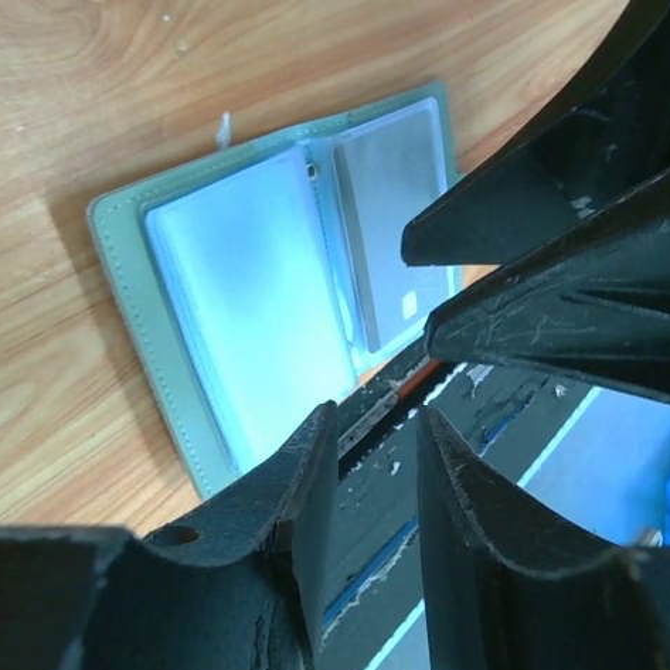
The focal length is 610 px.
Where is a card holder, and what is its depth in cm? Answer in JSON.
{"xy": [272, 298], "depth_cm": 20.1}
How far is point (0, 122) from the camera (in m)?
0.146
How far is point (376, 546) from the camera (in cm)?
30.7
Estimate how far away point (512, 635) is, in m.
0.052
